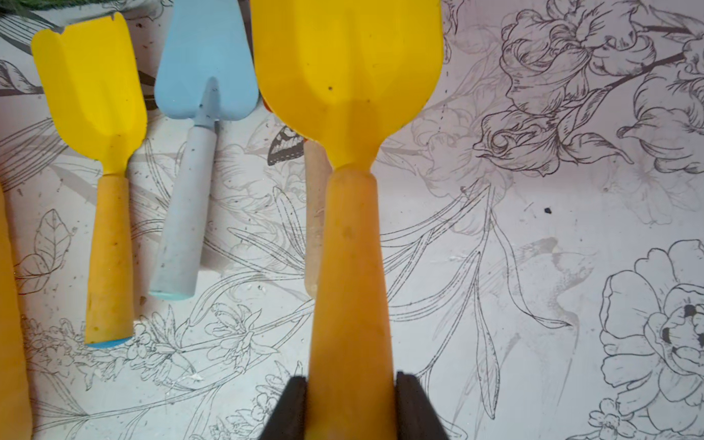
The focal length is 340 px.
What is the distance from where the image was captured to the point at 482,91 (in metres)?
0.218

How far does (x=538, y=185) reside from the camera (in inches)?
8.46

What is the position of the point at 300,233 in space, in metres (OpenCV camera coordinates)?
(-0.035, 0.008, 0.232)

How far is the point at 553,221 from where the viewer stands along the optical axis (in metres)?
0.214

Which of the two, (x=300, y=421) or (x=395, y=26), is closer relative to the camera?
(x=300, y=421)

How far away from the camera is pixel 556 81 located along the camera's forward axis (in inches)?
8.41

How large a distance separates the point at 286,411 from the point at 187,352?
0.200m

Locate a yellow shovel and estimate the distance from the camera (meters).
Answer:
(348, 32), 0.132 meters

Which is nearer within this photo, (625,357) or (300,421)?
(300,421)

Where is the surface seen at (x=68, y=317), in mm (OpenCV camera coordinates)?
(-204, 65, 250)

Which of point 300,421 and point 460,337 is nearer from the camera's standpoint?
point 300,421

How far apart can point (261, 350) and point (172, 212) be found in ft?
0.332

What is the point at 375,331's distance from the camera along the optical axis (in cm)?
8.5

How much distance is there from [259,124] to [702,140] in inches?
10.94

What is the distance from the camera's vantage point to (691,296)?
206 mm

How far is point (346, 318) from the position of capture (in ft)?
0.282

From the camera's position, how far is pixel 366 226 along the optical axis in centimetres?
10.1

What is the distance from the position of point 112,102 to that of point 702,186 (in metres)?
0.385
